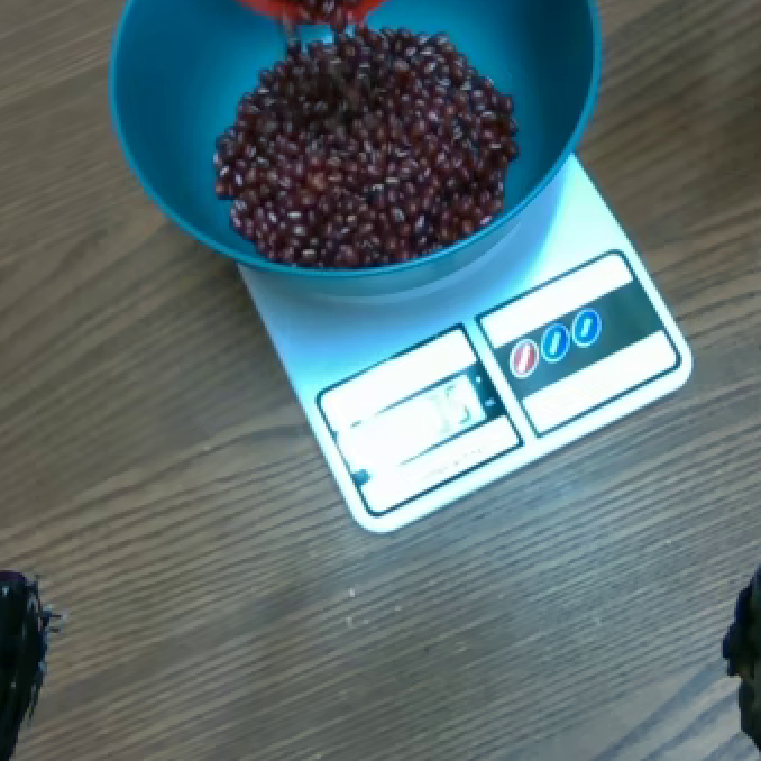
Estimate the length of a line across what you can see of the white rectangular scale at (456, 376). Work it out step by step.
Real span ≈ 15.2 cm
Edges: (304, 407), (634, 250)
Apparent span = √((634 - 304)² + (407 - 250)²) = 365 px
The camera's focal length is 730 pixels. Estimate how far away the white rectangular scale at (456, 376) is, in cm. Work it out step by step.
Depth = focal length × real span / apparent span = 730 × 15.2 / 365 = 30.4 cm
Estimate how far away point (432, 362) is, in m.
0.298
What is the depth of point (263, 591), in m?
0.298
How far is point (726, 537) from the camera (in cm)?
29.0
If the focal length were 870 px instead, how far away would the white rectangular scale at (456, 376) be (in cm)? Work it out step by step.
Depth = focal length × real span / apparent span = 870 × 15.2 / 365 = 36.2 cm
